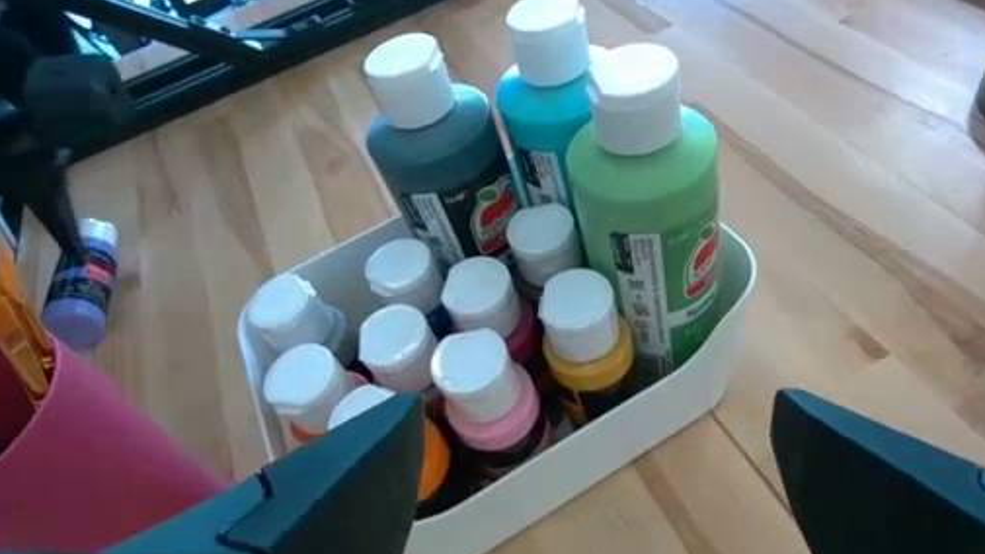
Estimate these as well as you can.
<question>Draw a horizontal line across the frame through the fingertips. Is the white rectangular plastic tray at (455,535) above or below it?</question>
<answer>below</answer>
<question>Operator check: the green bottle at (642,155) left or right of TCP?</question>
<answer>right</answer>
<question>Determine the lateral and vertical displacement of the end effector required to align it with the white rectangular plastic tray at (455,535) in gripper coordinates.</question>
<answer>left by 0.050 metres, then down by 0.112 metres</answer>
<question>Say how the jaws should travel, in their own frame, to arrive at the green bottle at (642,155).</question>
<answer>right by 0.016 metres, then up by 0.033 metres, then forward by 0.104 metres</answer>
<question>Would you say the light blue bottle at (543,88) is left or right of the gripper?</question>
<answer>left</answer>
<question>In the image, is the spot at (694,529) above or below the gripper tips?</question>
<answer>below</answer>
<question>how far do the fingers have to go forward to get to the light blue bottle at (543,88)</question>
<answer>about 0.148 metres</answer>
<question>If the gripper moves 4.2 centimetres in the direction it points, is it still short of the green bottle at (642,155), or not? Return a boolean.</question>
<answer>true</answer>
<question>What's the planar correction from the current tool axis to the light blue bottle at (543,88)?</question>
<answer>left by 0.015 metres, then up by 0.051 metres</answer>
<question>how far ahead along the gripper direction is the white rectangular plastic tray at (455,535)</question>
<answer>about 0.105 metres</answer>
